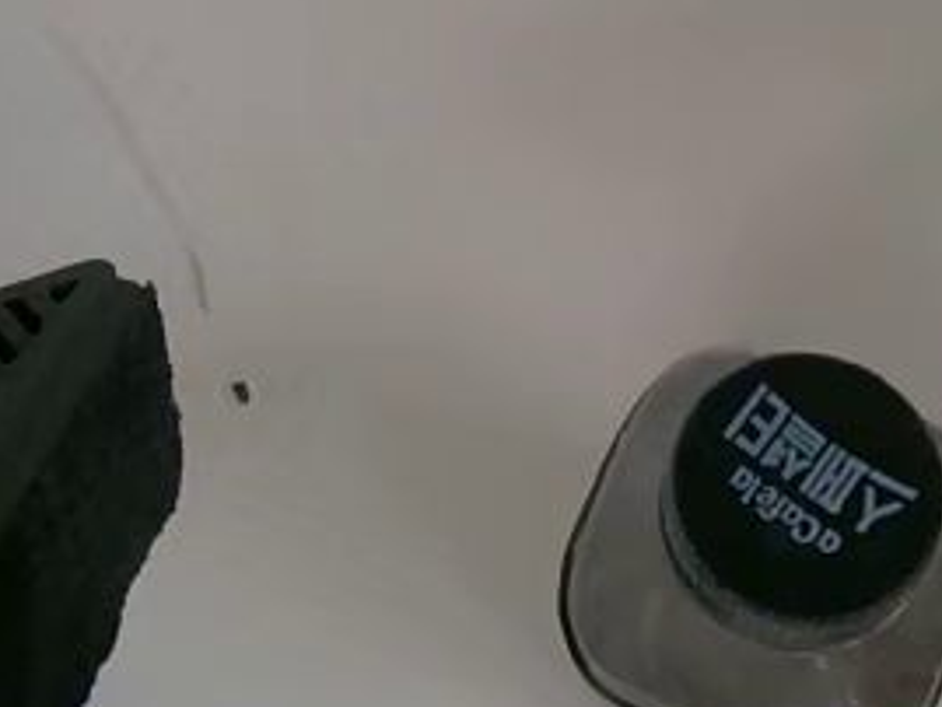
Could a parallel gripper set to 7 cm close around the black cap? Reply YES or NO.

YES

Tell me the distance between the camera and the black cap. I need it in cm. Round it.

roughly 19 cm

